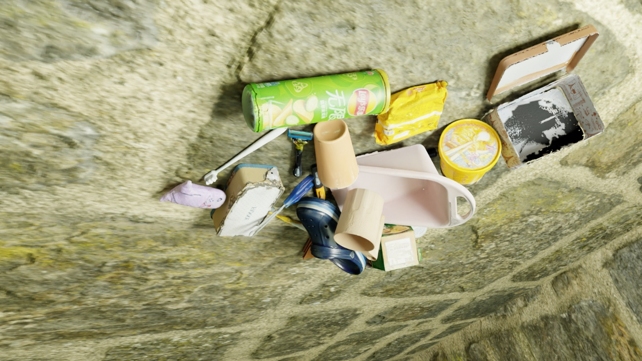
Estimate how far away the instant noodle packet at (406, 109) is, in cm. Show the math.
Endpoints: (376, 142), (446, 82)
Actual size ≈ 16.5 cm
Size in the image = √((446 - 376)² + (142 - 82)²) = 92 px
Focal length ≈ 460 px
Depth = focal length × actual size / size in the image = 460 × 16.5 / 92 = 82.5 cm
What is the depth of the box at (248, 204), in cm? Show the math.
Endpoints: (266, 165), (228, 236)
Actual size ≈ 15.4 cm
Size in the image = √((266 - 228)² + (236 - 165)²) = 81 px
Depth = focal length × actual size / size in the image = 460 × 15.4 / 81 = 87.5 cm
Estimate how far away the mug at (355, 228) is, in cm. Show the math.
Endpoints: (372, 191), (354, 250)
Actual size ≈ 12.7 cm
Size in the image = √((372 - 354)² + (250 - 191)²) = 62 px
Depth = focal length × actual size / size in the image = 460 × 12.7 / 62 = 94.2 cm
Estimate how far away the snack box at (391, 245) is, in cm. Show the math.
Endpoints: (368, 262), (418, 262)
Actual size ≈ 11.3 cm
Size in the image = 418 - 368 = 50 px
Depth = focal length × actual size / size in the image = 460 × 11.3 / 50 = 104.0 cm
